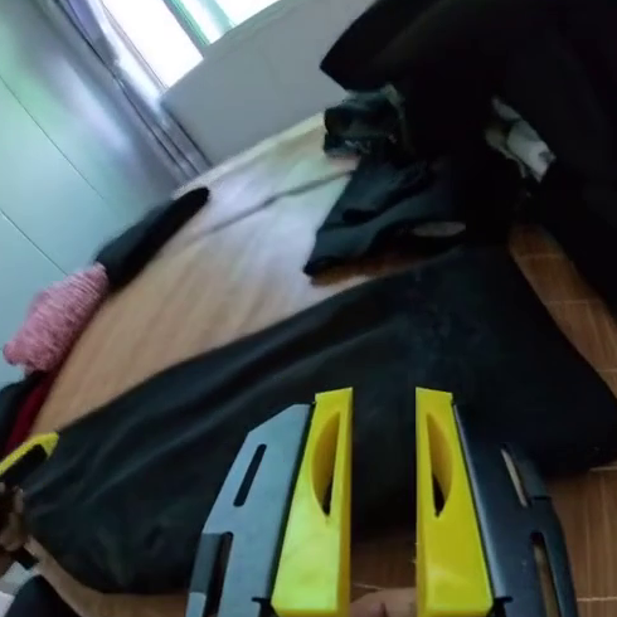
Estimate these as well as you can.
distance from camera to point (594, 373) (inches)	7.5
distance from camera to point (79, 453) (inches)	21.3
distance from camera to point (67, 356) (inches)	48.5
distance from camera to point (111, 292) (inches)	55.1
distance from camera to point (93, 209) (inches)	98.6
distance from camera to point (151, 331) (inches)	31.1
